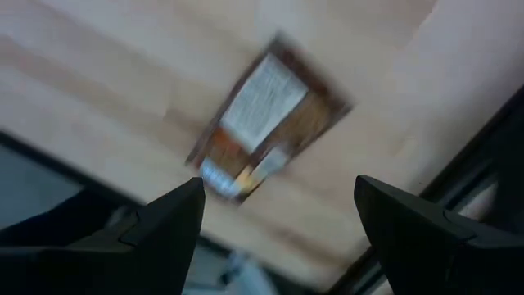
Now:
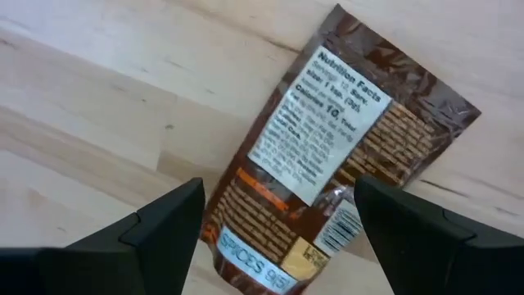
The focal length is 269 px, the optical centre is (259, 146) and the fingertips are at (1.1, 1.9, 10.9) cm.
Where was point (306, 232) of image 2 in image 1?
[252, 162]
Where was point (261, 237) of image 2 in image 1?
[226, 165]
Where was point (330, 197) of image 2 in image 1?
[264, 148]
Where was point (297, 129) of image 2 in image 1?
[250, 105]
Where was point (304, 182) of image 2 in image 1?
[253, 135]
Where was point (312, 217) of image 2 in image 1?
[255, 155]
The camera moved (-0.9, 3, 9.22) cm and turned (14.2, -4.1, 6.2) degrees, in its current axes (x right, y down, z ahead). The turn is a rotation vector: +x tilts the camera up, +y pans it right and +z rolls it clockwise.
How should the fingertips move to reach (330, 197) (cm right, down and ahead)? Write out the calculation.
Same point in image 1: (264, 148)
Lens distortion: small
Without the rotation = (264, 148) rotated by (-14.2, 4.1, -6.2) degrees = (288, 215)
Parallax in x = 288 − 330 = -42 px
Pixels from centre = 288 − 259 = 29 px
Depth = (focal length × move right − pixels from centre × move ahead) ÷ parallax = (269 × (-0.9) − 29 × 9.22) ÷ (-42) = (-242.1 − 267.38) ÷ (-42) = -509.48 ÷ (-42) = 12.1 cm
Right of the camera = (x − centre x) × depth ÷ focal length = (330 − 259) × 12.1 ÷ 269 = 3.2 cm
Down from the camera = (y − centre y) × depth ÷ focal length = (197 − 146) × 12.1 ÷ 269 = 2.3 cm
Offset = (right, down, depth) − fingertips = (3.2, 2.3, 12.1) − (1.1, 1.9, 10.9) = (2.1, 0.4, 1.2) cm
Between the fingers? maybe
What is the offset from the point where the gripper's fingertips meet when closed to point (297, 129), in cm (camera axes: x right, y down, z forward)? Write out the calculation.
Same point in image 1: (250, 105)
Lens distortion: small
Without the rotation = (250, 105) rotated by (-14.2, 4.1, -6.2) degrees = (269, 172)
Parallax in y = 172 − 129 = 43 px
Pixels from centre = 172 − 146 = 26 px
Depth = (focal length × move down − pixels from centre × move ahead) ÷ parallax = (269 × 3 − 26 × 9.22) ÷ 43 = (807 − 239.72) ÷ 43 = 567.28 ÷ 43 = 13.2 cm
Right of the camera = (x − centre x) × depth ÷ focal length = (297 − 259) × 13.2 ÷ 269 = 1.9 cm
Down from the camera = (y − centre y) × depth ÷ focal length = (129 − 146) × 13.2 ÷ 269 = -0.8 cm
Offset = (right, down, depth) − fingertips = (1.9, -0.8, 13.2) − (1.1, 1.9, 10.9) = (0.8, -2.7, 2.3) cm
Between the fingers? no
